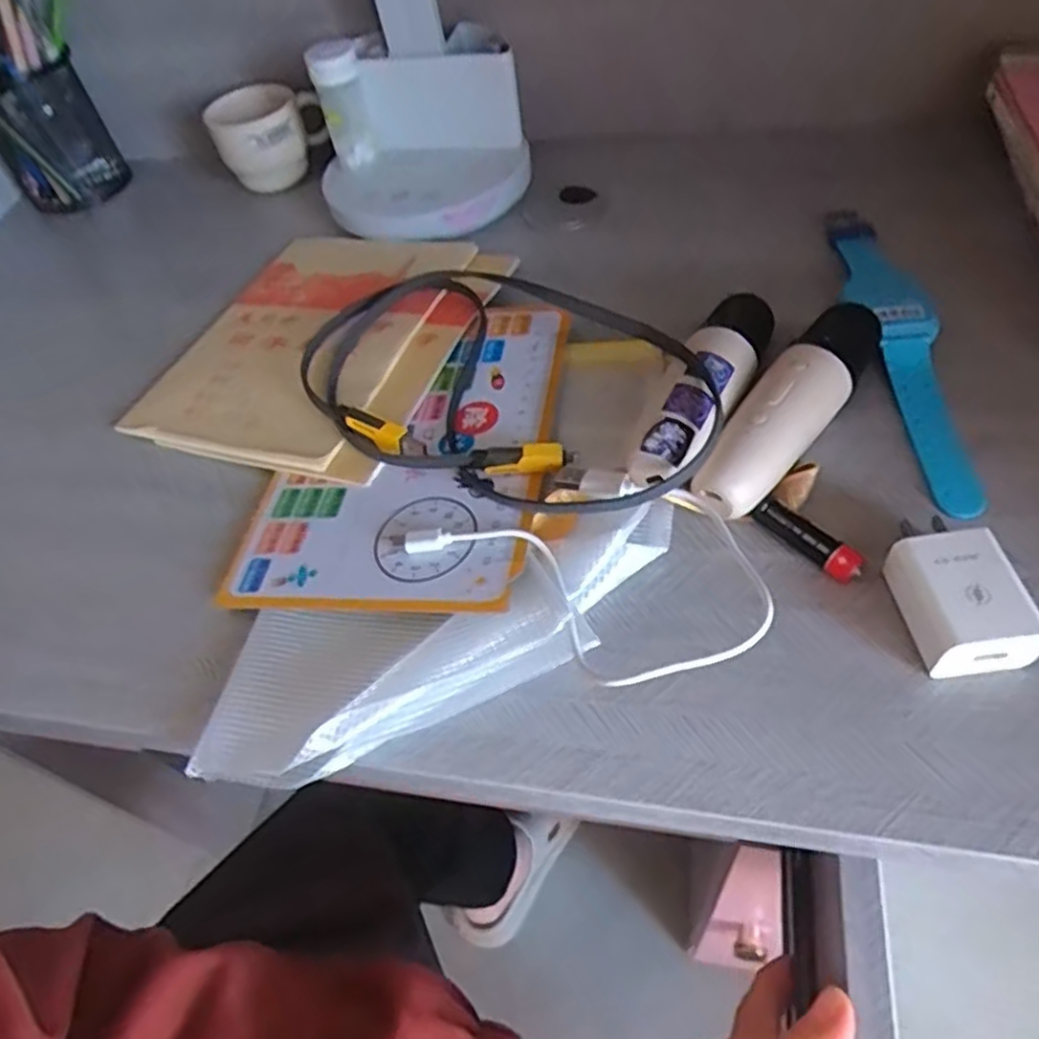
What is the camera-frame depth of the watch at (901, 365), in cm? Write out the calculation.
Opposite edges: (846, 211), (982, 514)
Real span parallel to the image plane ≈ 16.5 cm
Apparent span = √((982 - 846)² + (514 - 211)²) = 332 px
Focal length ≈ 730 px
Depth = focal length · real span / apparent span = 730 · 16.5 / 332 = 36.3 cm
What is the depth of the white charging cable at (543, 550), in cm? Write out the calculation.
Opposite edges: (406, 553), (708, 504)
Real span parallel to the image plane ≈ 12.5 cm
Apparent span = √((708 - 406)² + (553 - 504)²) = 306 px
Depth = focal length · real span / apparent span = 730 · 12.5 / 306 = 29.8 cm
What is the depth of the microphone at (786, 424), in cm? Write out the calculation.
Opposite edges: (869, 310), (710, 504)
Real span parallel to the image plane ≈ 11.4 cm
Apparent span = √((869 - 710)² + (504 - 310)²) = 251 px
Depth = focal length · real span / apparent span = 730 · 11.4 / 251 = 33.2 cm
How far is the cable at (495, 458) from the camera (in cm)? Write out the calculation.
Opposite edges: (322, 324), (707, 456)
Real span parallel to the image plane ≈ 20.1 cm
Apparent span = √((707 - 322)² + (456 - 324)²) = 407 px
Depth = focal length · real span / apparent span = 730 · 20.1 / 407 = 36.1 cm
